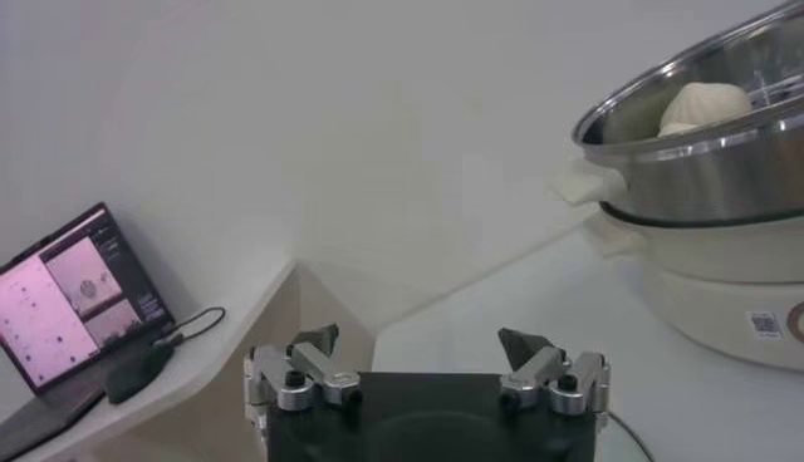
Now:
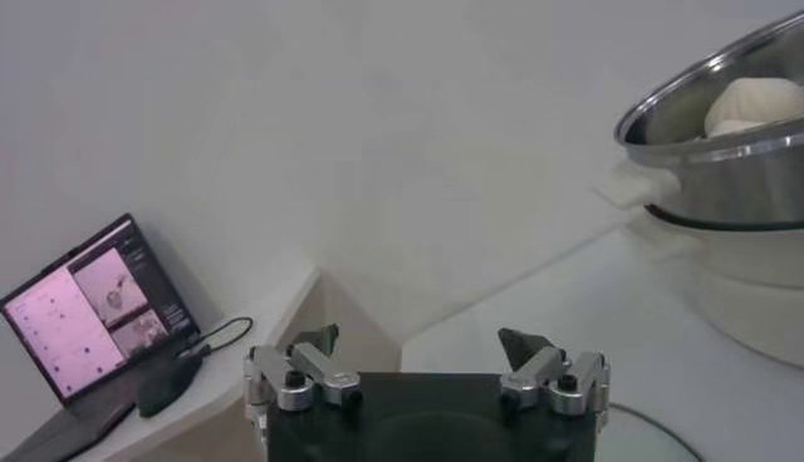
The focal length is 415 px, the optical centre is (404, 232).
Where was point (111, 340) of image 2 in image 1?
[84, 330]
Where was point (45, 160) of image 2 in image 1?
[16, 146]
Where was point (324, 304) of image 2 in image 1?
[300, 294]
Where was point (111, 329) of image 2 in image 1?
[84, 318]
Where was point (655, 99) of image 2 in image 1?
[613, 102]
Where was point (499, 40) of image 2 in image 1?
[472, 39]
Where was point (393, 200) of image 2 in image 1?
[368, 193]
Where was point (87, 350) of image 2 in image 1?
[59, 339]
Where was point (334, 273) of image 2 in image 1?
[310, 265]
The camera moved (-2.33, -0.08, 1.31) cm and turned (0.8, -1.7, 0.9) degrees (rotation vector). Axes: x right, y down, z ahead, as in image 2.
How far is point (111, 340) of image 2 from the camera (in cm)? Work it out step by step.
Same point in image 1: (84, 330)
Lens distortion: small
With the camera's turn undone = (84, 330) rotated by (-0.8, 1.7, -0.9) degrees = (104, 339)
Parallax in x = 104 - 111 = -7 px, too small to triangulate
Depth ≈ 76.8 cm
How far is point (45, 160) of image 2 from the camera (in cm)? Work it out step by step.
Same point in image 1: (16, 146)
Lens distortion: small
With the camera's turn undone = (16, 146) rotated by (-0.8, 1.7, -0.9) degrees = (38, 160)
Parallax in x = 38 - 45 = -7 px, too small to triangulate
Depth ≈ 72.8 cm
